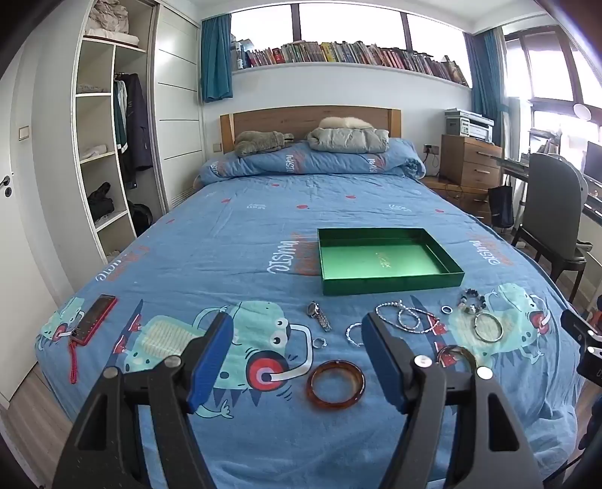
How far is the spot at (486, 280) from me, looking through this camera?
396 millimeters.

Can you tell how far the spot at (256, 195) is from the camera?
1039 millimeters.

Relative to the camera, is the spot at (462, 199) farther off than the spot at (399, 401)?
Yes.

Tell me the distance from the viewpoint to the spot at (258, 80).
1586 millimeters.

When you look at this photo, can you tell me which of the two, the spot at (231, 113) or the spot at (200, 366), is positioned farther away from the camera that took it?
The spot at (231, 113).

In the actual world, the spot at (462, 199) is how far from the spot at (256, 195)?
1666 millimeters.

